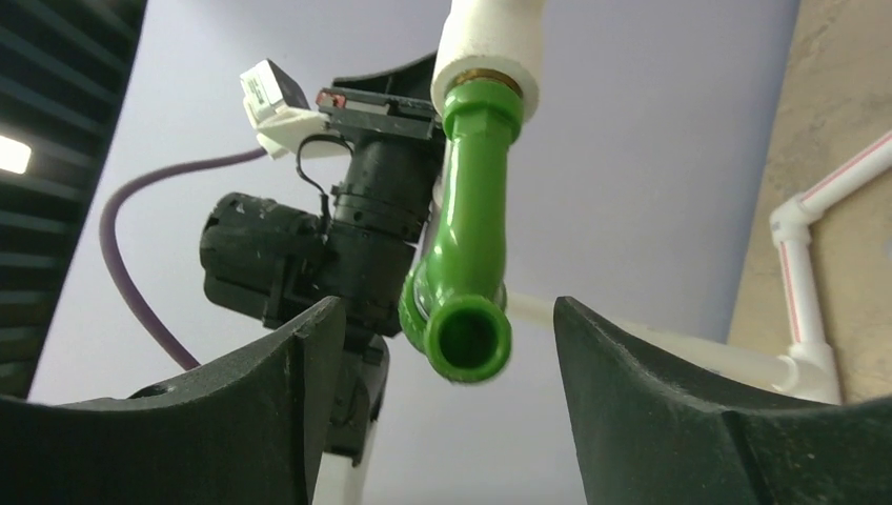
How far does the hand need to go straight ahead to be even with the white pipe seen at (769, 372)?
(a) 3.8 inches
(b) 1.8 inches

a

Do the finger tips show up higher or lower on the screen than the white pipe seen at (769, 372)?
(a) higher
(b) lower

a

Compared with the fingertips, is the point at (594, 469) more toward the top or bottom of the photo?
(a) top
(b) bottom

b

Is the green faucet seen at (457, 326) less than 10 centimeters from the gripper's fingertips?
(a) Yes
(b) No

a

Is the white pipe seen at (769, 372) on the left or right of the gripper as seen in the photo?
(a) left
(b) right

b

